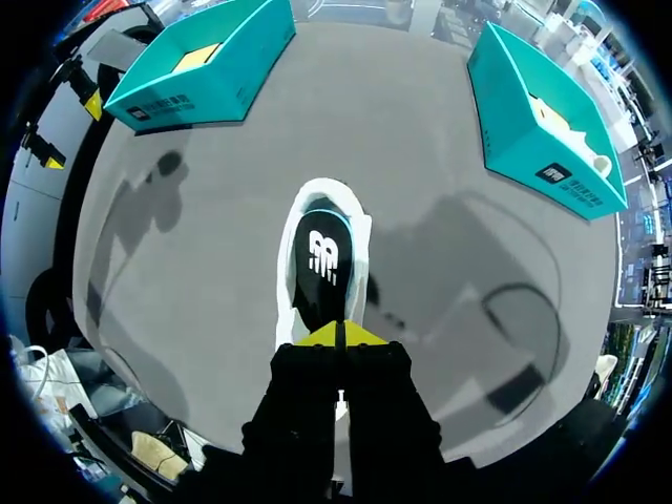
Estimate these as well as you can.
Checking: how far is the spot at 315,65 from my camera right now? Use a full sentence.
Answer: From the viewpoint of this photo, the spot at 315,65 is 325 mm away.
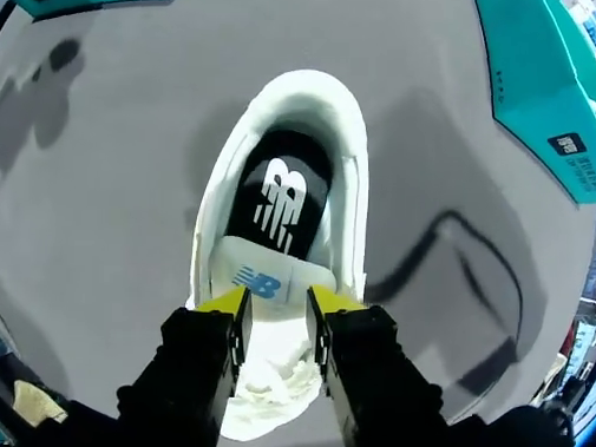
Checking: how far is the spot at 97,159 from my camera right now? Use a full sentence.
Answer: From the viewpoint of this photo, the spot at 97,159 is 179 mm away.
